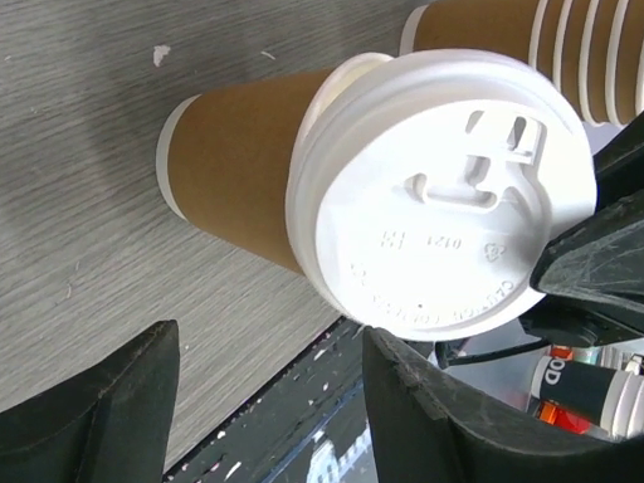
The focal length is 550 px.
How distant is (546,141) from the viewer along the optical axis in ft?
0.460

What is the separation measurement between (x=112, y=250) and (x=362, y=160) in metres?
0.130

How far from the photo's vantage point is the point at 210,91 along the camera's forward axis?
0.237 m

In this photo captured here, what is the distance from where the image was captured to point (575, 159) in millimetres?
146

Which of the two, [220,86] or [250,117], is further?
[220,86]

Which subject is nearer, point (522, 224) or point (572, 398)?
point (522, 224)

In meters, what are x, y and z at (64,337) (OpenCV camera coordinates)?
(-0.104, 0.039, 0.211)

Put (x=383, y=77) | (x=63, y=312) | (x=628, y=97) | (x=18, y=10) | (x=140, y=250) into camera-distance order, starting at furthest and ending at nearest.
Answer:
1. (x=628, y=97)
2. (x=140, y=250)
3. (x=63, y=312)
4. (x=18, y=10)
5. (x=383, y=77)

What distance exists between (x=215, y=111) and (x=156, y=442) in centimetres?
13.3

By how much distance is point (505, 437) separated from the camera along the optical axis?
7.2cm

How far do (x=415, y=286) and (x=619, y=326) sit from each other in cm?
29.0

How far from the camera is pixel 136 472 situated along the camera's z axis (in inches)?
3.84

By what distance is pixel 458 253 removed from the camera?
0.157 metres

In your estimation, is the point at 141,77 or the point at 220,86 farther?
the point at 220,86

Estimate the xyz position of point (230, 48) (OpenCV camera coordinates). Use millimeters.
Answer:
(-43, -89, 254)

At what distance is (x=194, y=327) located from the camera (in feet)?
0.871

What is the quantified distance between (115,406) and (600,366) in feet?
2.624

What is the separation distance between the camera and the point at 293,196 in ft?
0.507

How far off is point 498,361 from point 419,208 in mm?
558

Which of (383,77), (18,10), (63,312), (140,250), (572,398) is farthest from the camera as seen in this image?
(572,398)

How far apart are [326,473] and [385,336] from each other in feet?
0.972

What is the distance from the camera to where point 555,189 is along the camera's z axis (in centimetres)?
14.8

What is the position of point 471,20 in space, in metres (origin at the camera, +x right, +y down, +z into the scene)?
(0.086, -0.128, 0.331)
